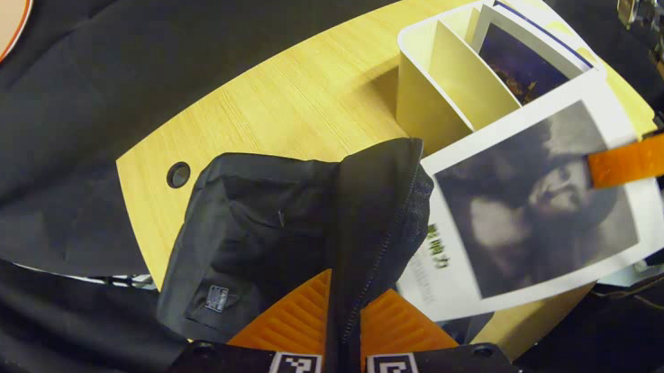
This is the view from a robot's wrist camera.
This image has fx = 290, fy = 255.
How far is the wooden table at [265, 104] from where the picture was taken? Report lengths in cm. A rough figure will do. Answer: about 51 cm
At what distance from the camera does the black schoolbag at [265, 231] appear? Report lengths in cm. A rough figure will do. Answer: about 36 cm
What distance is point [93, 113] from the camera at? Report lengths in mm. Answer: about 357 mm
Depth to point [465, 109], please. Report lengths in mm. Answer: about 409 mm
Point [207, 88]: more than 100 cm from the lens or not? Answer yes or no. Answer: no
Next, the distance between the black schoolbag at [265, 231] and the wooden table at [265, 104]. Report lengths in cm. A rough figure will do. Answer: about 28 cm
